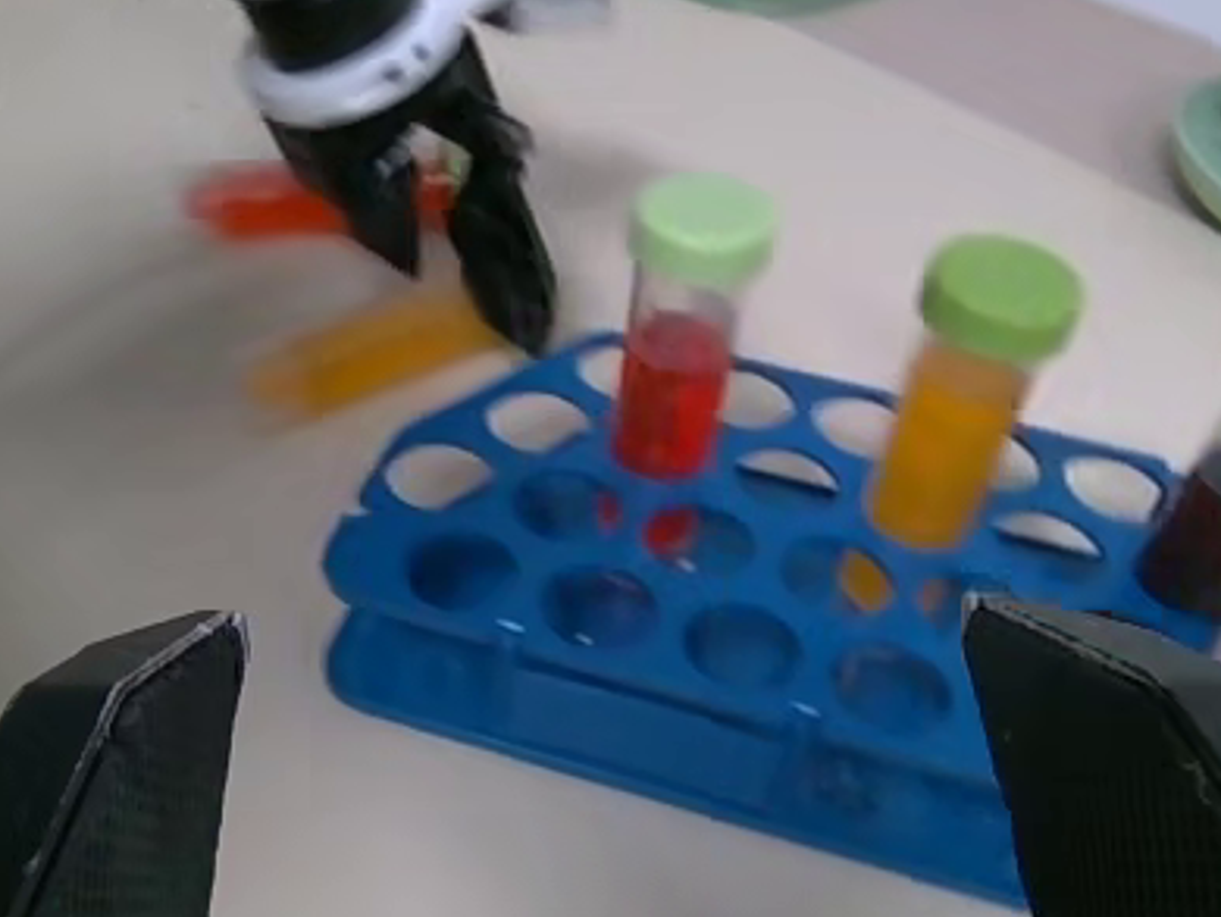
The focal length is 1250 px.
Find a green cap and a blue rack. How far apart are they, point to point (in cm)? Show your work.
Green cap: pixel (1000, 295), depth ≈ 26.7 cm
Blue rack: pixel (590, 621), depth ≈ 30.3 cm
Offset in the image plane ≈ 11.2 cm
Depth offset = 30.3 - 26.7 = 3.6 cm
Straight-line distance = sqrt(offset in the image plane^2 + depth offset^2) = sqrt(11.2^2 + 3.6^2) = 11.8 cm
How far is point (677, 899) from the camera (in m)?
0.288
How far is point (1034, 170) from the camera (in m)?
0.550
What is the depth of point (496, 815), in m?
0.302
